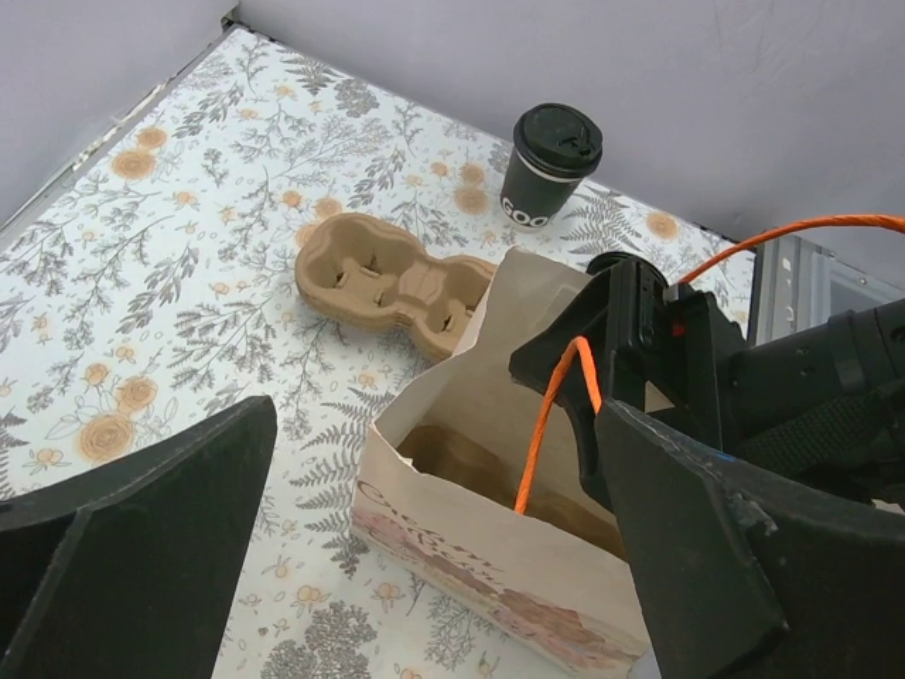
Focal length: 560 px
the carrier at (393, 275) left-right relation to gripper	left
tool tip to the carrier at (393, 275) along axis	30.8 cm
